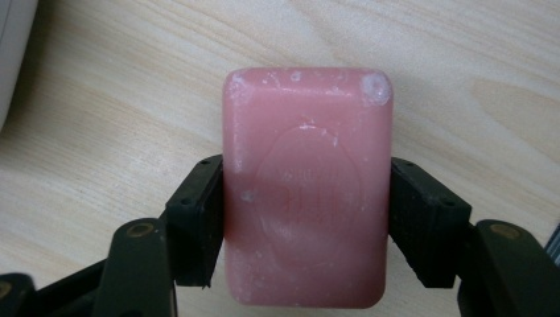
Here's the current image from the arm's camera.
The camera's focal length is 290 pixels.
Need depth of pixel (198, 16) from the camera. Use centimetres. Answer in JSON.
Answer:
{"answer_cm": 12.0}
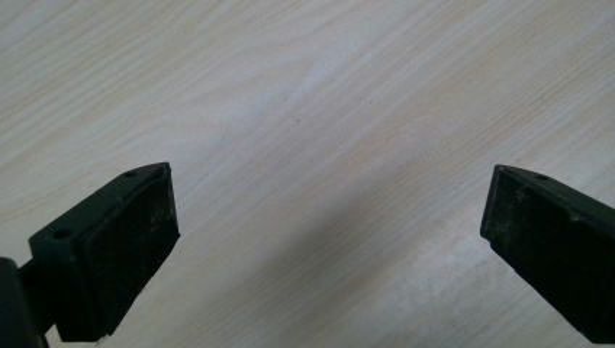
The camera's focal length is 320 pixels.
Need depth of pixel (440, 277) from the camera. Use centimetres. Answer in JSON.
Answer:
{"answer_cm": 13.6}
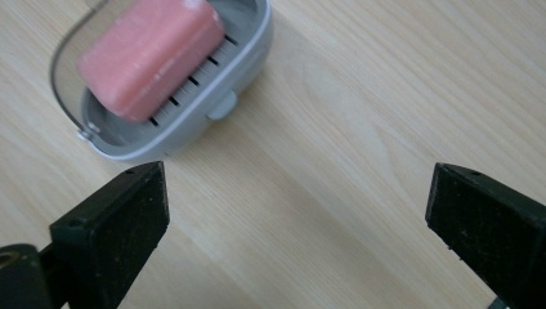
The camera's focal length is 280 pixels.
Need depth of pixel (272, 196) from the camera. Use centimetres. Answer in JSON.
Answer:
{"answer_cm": 20.1}
